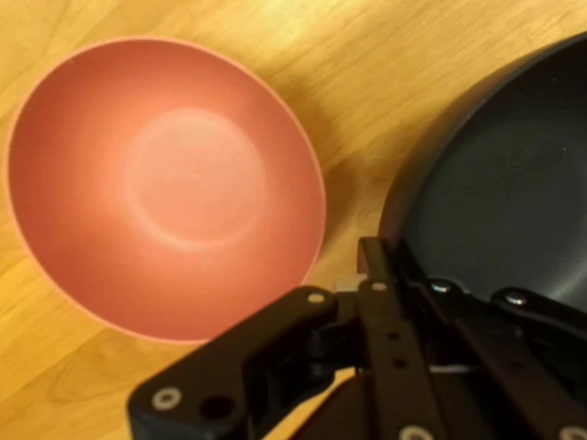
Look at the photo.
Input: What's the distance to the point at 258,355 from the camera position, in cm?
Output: Around 9.8 cm
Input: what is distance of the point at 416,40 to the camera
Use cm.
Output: Around 26.3 cm
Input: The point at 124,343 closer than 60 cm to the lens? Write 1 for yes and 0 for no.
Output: 1
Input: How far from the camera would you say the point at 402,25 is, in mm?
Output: Around 261 mm
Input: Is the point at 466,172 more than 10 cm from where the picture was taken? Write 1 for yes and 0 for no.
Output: 1
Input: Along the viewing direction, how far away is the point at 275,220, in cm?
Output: Around 29.5 cm
